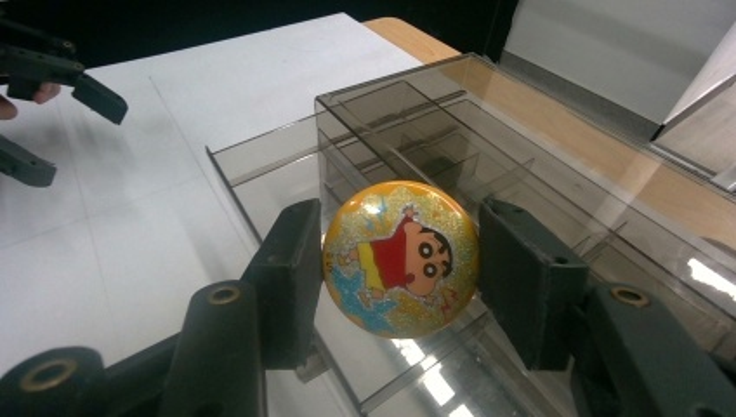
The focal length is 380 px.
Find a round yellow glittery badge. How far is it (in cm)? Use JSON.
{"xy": [400, 252], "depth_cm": 8.5}
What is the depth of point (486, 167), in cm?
20.0
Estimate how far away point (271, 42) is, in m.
0.496
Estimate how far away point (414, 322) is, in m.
0.086
